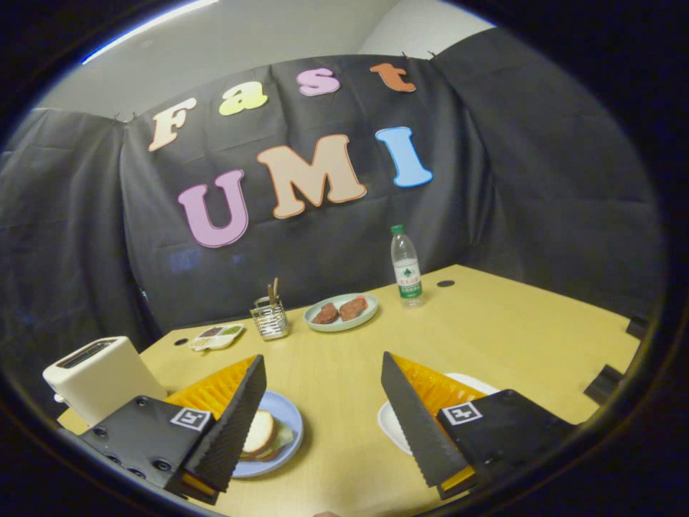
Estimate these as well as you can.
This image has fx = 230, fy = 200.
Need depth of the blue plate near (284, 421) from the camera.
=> Depth: 235 mm.
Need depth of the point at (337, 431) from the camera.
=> Depth: 222 mm.
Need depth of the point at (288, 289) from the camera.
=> Depth: 911 mm.
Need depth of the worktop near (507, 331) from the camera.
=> Depth: 343 mm.
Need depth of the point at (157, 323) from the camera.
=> Depth: 832 mm.
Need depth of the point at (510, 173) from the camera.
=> Depth: 794 mm.
